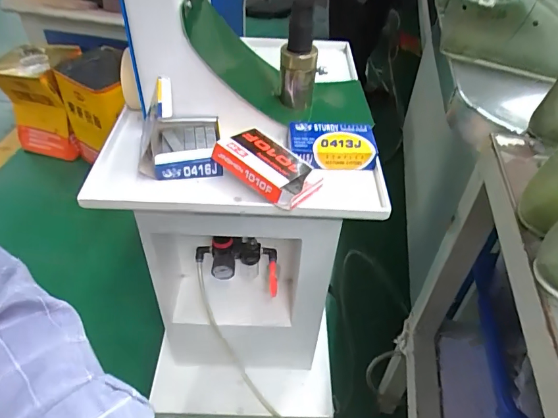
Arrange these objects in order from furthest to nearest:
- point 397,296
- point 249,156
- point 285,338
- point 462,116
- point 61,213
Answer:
point 61,213 > point 397,296 > point 285,338 > point 462,116 > point 249,156

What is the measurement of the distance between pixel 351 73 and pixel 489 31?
12.55 inches

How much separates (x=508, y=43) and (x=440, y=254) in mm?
305

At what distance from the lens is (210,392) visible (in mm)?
880

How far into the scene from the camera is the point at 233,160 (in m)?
0.516

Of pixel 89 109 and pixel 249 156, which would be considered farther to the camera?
pixel 89 109

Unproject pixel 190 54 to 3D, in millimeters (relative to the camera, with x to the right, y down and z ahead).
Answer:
(-119, -208, 575)

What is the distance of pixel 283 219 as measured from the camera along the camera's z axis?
60.6 cm

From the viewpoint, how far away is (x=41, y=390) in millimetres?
240

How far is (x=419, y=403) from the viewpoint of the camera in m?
0.700

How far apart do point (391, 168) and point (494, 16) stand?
928 mm

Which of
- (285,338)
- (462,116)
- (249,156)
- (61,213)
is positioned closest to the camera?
(249,156)

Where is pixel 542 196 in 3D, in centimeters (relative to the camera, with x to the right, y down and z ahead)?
(22.0, -1.0, 35.6)

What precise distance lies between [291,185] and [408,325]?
0.380 meters

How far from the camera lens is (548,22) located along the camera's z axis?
22.41 inches

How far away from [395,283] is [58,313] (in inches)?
43.28

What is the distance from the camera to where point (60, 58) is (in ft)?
4.847

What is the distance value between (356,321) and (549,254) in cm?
103.6

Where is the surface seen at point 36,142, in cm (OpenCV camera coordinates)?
(-87.3, -24.0, 153.5)

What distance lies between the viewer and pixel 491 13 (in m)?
0.576

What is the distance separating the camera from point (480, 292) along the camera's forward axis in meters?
0.717

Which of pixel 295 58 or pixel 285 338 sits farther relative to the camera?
pixel 285 338

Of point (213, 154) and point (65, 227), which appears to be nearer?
point (213, 154)
